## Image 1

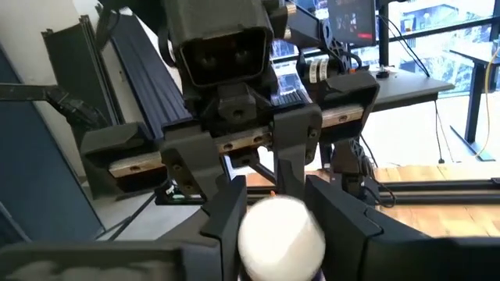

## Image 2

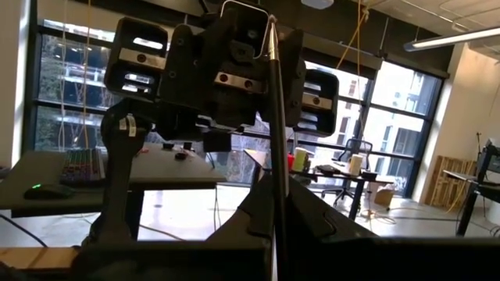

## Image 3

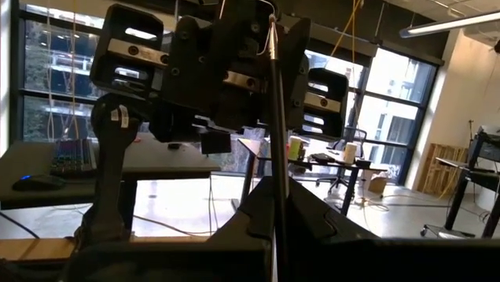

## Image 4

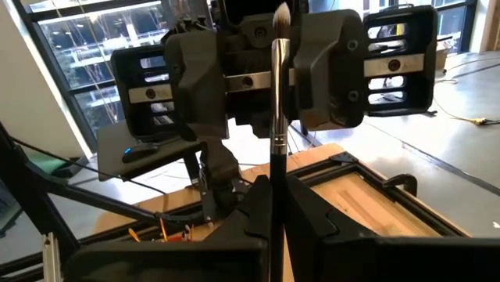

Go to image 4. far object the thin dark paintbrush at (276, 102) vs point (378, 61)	point (378, 61)
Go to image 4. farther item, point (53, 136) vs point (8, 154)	point (53, 136)
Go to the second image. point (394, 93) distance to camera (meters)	4.5
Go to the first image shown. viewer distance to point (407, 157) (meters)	2.2
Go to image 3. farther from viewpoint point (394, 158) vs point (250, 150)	point (394, 158)
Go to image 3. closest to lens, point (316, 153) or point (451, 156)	point (316, 153)
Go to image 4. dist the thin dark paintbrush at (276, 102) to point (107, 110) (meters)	3.8
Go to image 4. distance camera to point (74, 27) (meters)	2.9
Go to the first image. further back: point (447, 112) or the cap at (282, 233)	point (447, 112)
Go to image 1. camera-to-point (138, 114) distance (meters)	2.7
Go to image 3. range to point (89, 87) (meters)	3.2
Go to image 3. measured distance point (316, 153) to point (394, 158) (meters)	3.0
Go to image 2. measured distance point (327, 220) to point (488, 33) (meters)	3.9
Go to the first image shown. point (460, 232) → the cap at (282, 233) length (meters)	0.6
